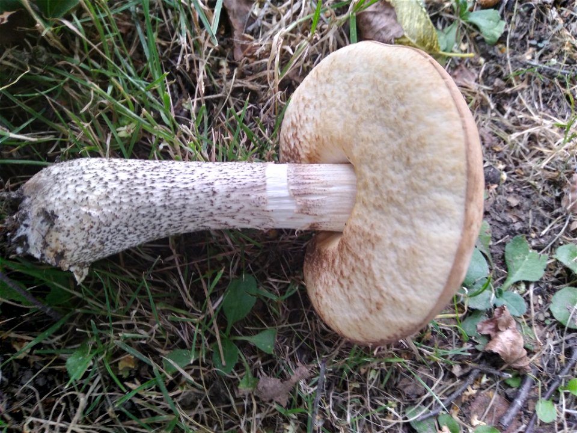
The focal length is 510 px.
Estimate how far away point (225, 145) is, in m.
0.213
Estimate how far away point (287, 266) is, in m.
0.207
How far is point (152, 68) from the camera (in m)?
0.208
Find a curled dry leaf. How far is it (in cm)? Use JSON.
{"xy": [505, 338], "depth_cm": 19.8}
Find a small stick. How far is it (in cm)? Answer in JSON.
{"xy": [452, 396], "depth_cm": 19.8}
